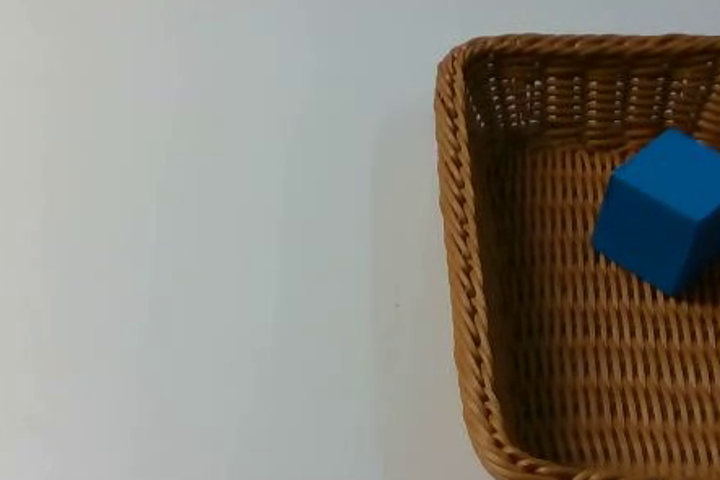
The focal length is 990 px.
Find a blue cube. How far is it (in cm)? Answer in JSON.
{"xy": [673, 210], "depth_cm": 47.1}
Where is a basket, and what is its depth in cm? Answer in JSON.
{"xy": [470, 296], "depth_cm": 44.6}
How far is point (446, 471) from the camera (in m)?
0.459
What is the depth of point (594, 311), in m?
0.503
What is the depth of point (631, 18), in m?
0.684
